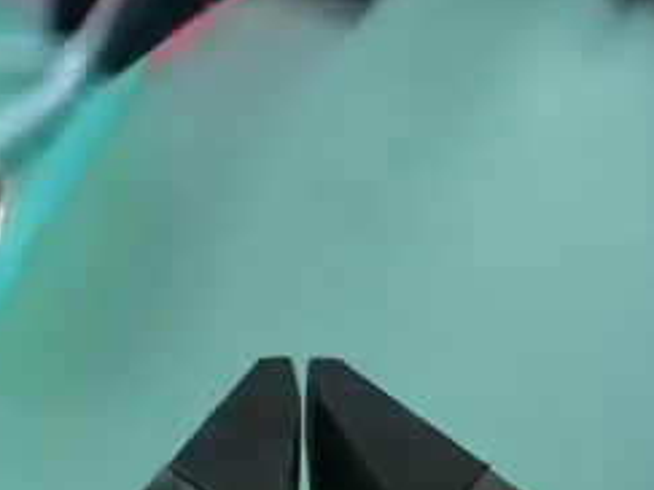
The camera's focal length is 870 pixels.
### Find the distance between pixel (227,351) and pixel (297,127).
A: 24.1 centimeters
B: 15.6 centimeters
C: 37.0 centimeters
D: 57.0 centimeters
B

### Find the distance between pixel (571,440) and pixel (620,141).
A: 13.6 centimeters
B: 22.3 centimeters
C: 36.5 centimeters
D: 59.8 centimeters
B

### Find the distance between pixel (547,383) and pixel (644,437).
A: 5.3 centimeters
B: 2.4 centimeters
A

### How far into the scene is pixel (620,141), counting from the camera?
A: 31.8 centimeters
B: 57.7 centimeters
B

